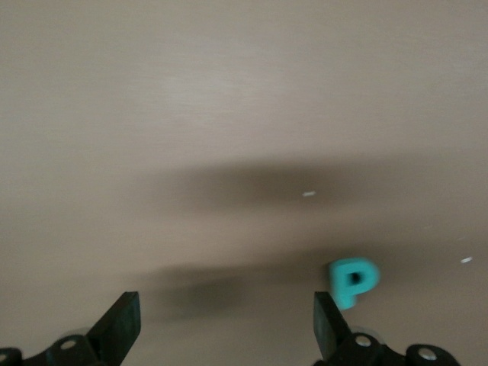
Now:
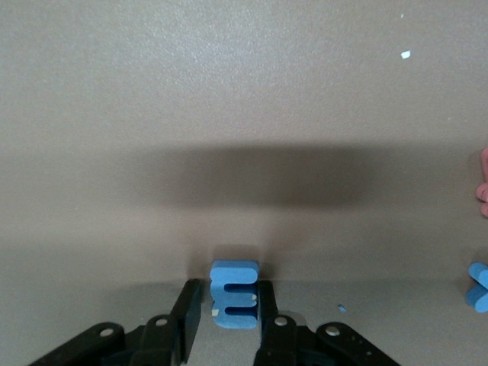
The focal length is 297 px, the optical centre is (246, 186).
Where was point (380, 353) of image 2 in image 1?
on the gripper
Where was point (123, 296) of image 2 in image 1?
out of view
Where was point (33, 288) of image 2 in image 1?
out of view
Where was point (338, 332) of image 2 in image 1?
on the gripper
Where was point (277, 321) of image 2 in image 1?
on the gripper
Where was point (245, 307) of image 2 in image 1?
out of view
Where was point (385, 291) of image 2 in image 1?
out of view
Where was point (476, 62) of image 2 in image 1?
out of view
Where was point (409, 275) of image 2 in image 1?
out of view
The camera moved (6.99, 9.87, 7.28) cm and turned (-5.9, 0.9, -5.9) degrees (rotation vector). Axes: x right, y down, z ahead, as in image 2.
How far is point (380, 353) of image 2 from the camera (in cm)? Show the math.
Match in image 1: it moves with the camera, so can't triangulate
Depth by eye ≈ 9.7 cm
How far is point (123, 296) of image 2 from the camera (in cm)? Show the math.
Match in image 1: out of view, so can't triangulate
Depth by eye ≈ 16.1 cm
